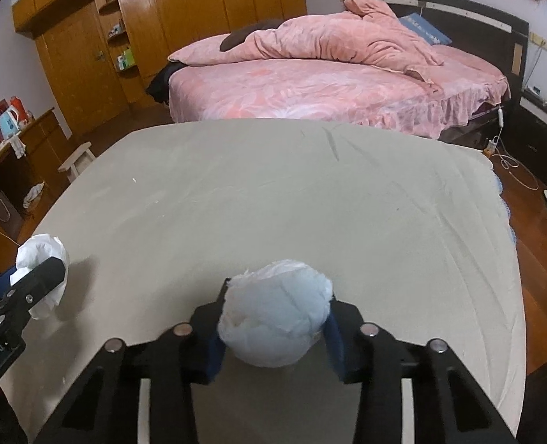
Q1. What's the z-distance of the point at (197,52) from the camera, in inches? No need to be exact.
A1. Approximately 43 in.

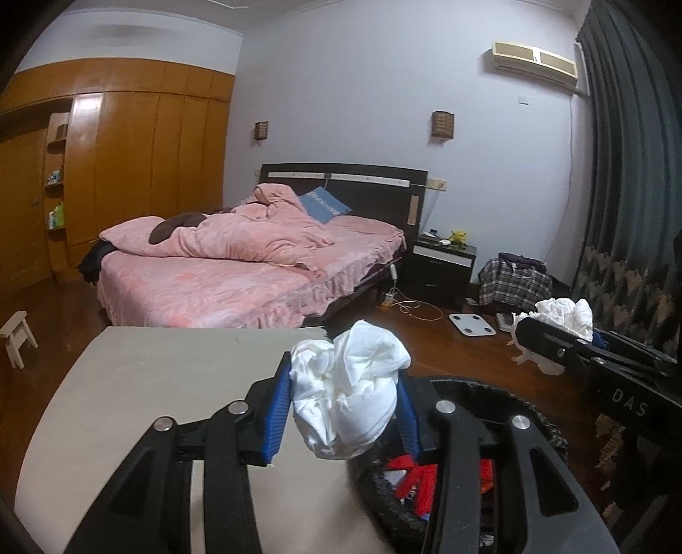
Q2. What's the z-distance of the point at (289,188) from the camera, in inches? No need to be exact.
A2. Approximately 68 in.

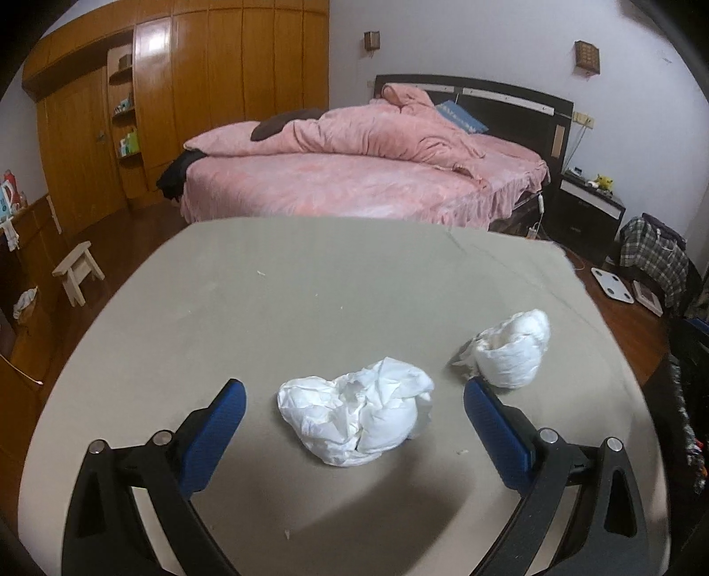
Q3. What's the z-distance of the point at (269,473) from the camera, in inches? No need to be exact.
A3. Approximately 5 in.

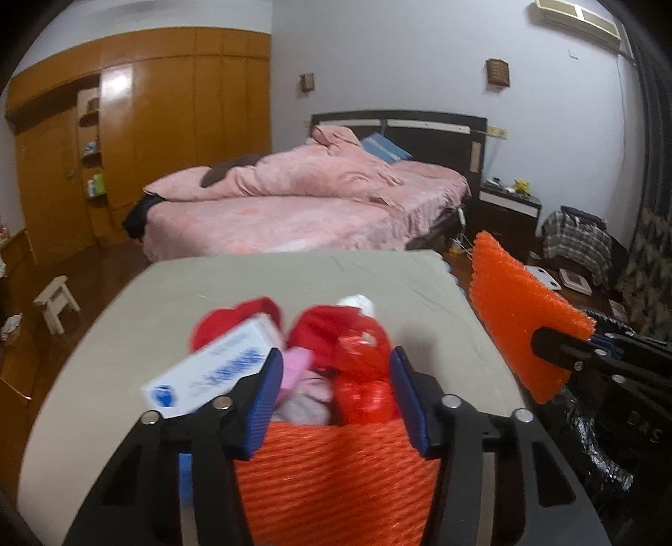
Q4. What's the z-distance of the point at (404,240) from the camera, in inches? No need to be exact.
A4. Approximately 42 in.

